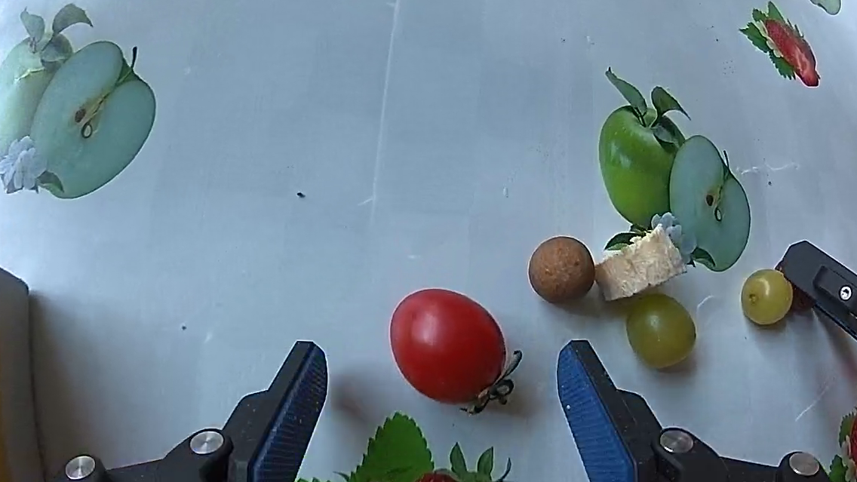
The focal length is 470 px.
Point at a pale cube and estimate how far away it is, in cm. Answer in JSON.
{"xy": [640, 267], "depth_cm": 13.6}
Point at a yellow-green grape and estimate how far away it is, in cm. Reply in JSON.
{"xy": [766, 295], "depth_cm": 15.9}
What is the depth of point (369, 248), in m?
0.143
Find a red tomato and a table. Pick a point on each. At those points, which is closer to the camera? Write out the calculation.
Red tomato: pixel (447, 346), depth ~ 11.5 cm
Table: pixel (329, 52), depth ~ 15.3 cm
Comparison: 11.5 < 15.3
Closer: red tomato
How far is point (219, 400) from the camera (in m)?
0.118
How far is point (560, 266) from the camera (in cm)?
13.8
